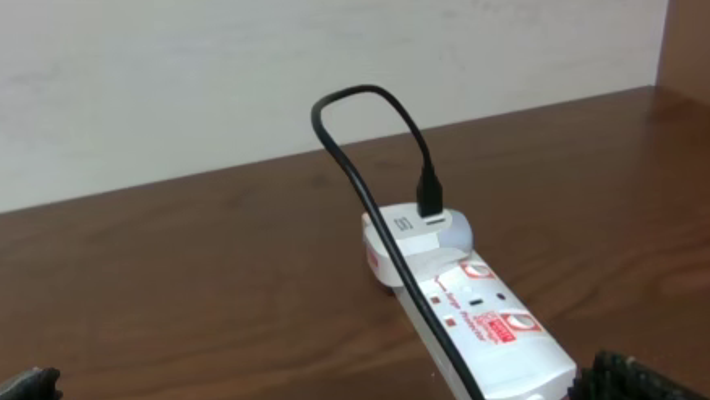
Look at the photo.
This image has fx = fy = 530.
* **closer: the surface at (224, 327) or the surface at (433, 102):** The surface at (224, 327)
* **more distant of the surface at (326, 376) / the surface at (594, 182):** The surface at (594, 182)
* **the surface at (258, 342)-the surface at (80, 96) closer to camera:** The surface at (258, 342)
